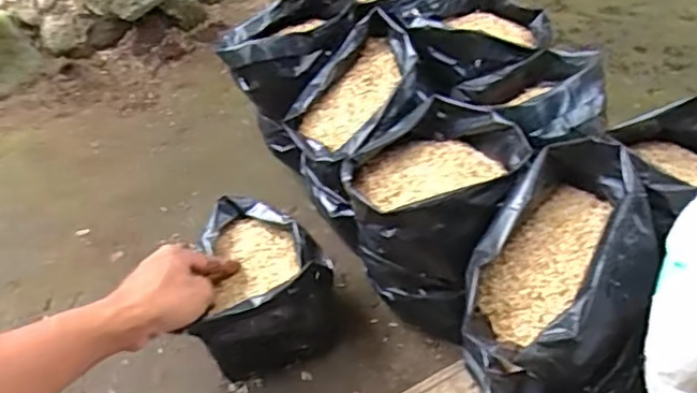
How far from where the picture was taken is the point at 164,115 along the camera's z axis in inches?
36.20

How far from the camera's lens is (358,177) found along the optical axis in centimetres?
62.0

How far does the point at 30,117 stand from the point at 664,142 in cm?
85.9

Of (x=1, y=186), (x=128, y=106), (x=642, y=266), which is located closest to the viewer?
(x=642, y=266)

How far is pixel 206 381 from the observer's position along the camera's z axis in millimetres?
642

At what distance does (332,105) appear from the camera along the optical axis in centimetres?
67.8

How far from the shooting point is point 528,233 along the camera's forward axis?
535 millimetres

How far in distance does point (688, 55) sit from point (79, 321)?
0.892 metres

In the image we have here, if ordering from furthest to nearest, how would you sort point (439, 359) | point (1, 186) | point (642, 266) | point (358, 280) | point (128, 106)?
point (128, 106) → point (1, 186) → point (358, 280) → point (439, 359) → point (642, 266)

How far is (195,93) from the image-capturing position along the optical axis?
0.950 metres

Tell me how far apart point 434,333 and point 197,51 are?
0.621m

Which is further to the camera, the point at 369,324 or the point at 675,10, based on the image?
the point at 675,10

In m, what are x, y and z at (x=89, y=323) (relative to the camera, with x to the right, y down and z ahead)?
(-0.198, 0.097, 0.475)

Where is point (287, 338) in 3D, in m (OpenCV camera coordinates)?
(-0.059, 0.139, 0.609)

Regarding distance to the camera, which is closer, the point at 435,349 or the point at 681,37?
the point at 435,349

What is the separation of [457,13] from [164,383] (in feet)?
1.749

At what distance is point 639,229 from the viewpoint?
0.489m

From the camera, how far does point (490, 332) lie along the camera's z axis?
517 millimetres

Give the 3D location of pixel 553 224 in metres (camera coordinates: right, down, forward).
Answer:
(0.176, 0.024, 0.532)

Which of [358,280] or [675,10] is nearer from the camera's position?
[358,280]

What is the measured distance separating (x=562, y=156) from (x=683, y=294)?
154 mm

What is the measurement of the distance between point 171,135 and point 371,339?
1.387 ft

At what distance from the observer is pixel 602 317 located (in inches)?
18.81
